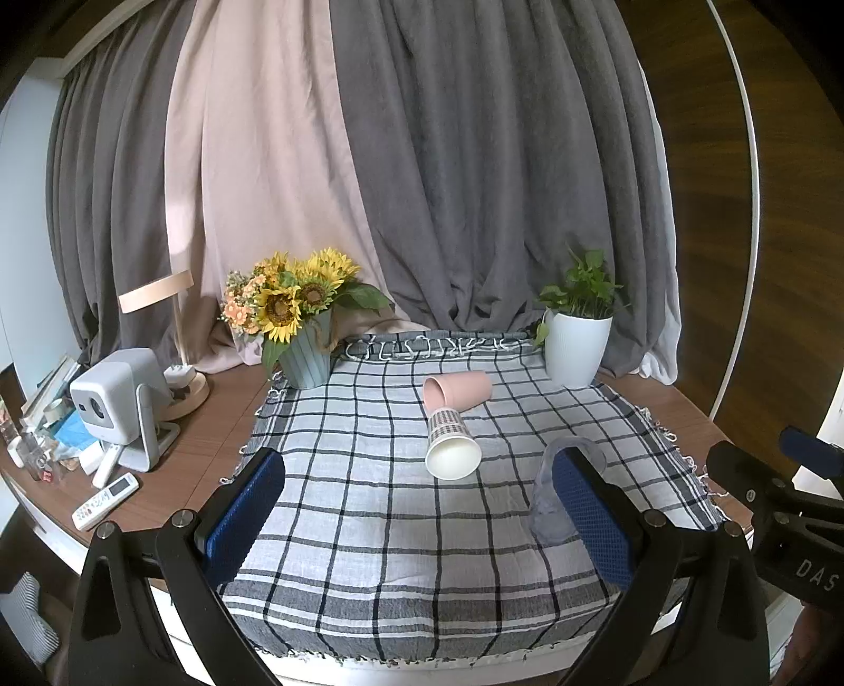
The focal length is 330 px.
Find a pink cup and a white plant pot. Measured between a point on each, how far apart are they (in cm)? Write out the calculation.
Pink cup: at (458, 391), depth ≈ 52.8 cm
White plant pot: at (575, 344), depth ≈ 56.3 cm
Difference in the image plane ≈ 24.6 cm
Depth difference = 56.3 − 52.8 = 3.5 cm
Distance = √(difference in the image plane² + depth difference²) = √(24.6² + 3.5²) = 24.8 cm
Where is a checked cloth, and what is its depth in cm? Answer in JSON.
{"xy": [373, 558], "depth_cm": 30.9}
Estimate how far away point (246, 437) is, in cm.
50.4
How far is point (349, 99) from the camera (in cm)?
53.8
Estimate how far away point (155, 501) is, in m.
0.346
